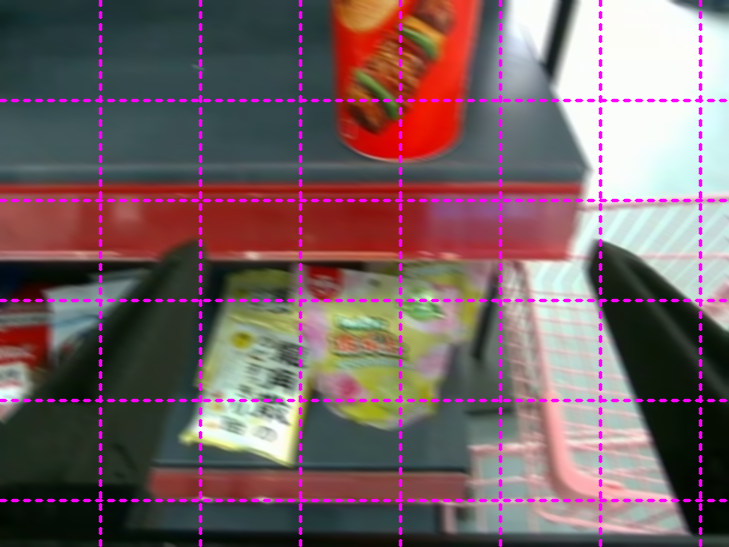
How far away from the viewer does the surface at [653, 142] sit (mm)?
1956 mm
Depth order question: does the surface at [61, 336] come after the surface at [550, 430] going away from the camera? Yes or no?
yes
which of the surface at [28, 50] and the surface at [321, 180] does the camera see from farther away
the surface at [28, 50]
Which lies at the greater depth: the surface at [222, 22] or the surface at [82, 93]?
the surface at [222, 22]
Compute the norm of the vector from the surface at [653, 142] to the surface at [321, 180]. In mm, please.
2105 mm
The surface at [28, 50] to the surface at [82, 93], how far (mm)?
97 mm
